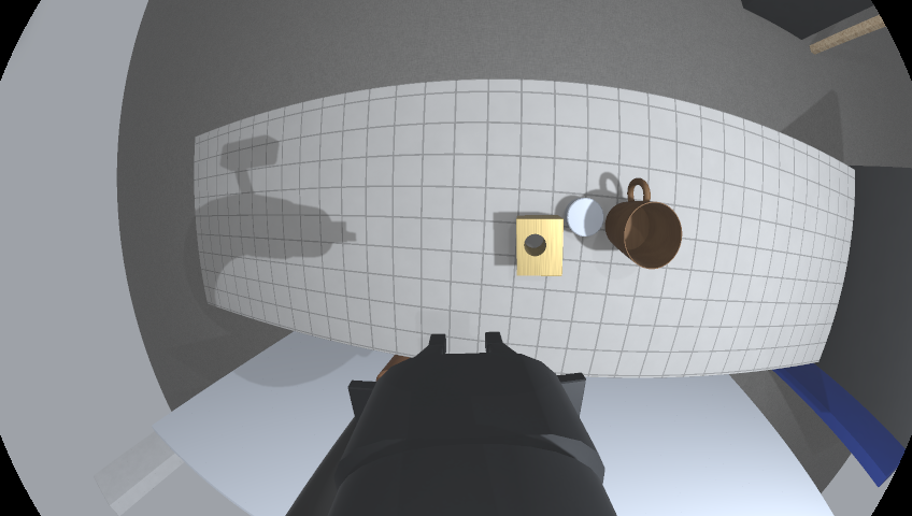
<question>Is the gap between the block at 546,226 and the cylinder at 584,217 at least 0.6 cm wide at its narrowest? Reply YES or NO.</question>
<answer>YES.</answer>
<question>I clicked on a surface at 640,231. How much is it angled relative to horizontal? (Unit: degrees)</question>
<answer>0 degrees.</answer>
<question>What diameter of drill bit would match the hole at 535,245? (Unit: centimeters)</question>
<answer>3.1 cm.</answer>
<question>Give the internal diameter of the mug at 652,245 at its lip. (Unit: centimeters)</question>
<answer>8.3 cm.</answer>
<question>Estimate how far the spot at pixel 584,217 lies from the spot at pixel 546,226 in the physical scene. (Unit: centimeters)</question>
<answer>6.7 cm.</answer>
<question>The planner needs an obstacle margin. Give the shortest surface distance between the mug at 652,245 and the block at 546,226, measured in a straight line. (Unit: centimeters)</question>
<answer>7.3 cm.</answer>
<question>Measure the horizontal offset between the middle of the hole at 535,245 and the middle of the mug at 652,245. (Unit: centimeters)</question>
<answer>15.5 cm.</answer>
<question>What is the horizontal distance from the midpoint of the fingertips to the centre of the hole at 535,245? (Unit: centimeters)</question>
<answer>4.7 cm.</answer>
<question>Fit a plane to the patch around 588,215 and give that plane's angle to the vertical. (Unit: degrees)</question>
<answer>90 degrees.</answer>
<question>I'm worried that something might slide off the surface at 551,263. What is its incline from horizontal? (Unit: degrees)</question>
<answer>0 degrees.</answer>
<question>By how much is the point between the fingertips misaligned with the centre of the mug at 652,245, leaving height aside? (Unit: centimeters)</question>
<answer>20.2 cm.</answer>
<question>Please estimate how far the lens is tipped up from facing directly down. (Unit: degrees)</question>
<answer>18 degrees.</answer>
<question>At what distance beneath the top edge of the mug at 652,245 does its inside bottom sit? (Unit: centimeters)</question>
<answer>10.3 cm.</answer>
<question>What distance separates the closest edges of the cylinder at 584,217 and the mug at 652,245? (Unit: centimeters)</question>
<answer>1.0 cm.</answer>
